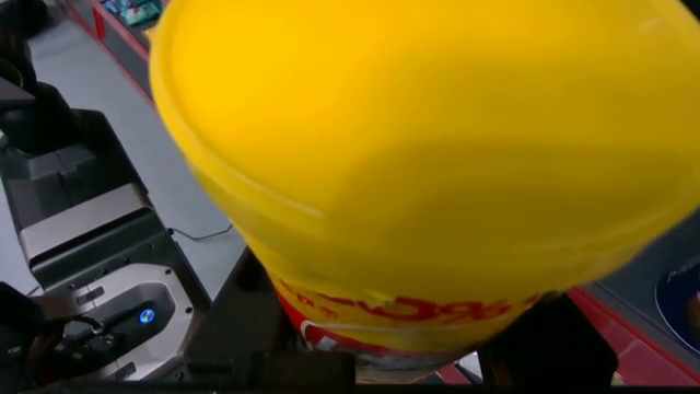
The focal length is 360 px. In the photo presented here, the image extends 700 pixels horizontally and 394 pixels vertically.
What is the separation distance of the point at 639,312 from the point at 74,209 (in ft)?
1.905

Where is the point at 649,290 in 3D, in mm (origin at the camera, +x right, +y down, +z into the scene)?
(204, 63, 245)

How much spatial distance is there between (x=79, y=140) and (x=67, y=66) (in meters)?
1.922

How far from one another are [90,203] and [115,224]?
0.047m

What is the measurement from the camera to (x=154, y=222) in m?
0.475

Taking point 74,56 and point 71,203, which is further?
point 74,56

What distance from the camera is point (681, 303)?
222 mm

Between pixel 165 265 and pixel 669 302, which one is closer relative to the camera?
pixel 669 302

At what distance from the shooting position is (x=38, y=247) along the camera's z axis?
42.0 centimetres

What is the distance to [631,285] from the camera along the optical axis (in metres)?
0.248

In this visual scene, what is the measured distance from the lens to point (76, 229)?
0.440m

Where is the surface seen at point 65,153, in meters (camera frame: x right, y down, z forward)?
(-0.395, -0.061, 0.501)

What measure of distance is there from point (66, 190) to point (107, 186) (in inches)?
1.86

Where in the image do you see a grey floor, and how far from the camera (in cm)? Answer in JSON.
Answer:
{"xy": [142, 142], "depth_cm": 164.3}

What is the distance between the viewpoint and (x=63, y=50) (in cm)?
201.3

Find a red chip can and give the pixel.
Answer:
(406, 315)

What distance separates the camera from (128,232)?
45.6 cm

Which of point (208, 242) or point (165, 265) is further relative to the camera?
point (208, 242)

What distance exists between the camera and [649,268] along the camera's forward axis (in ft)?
0.837
